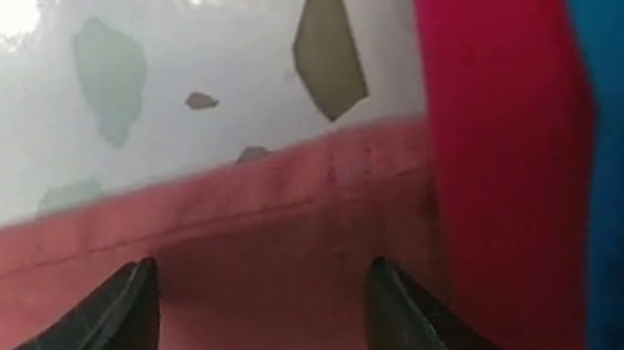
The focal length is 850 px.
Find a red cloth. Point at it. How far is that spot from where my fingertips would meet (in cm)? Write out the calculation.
Where the fingertips would meet: at (259, 284), depth ≈ 14.9 cm
Red cloth: at (512, 115), depth ≈ 13.8 cm
Forward = object depth - fingertip depth = 13.8 - 14.9 = -1.1 cm
Right of the fingertips ≈ 4.1 cm
Down from the fingertips ≈ -2.9 cm
Total distance = sqrt(forward^2 + right^2 + down^2) = sqrt((-1.1)^2 + 4.1^2 + (-2.9)^2) = 5.1 cm
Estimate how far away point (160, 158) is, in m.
0.151
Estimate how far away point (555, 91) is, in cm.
13.5
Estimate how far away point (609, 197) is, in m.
0.129
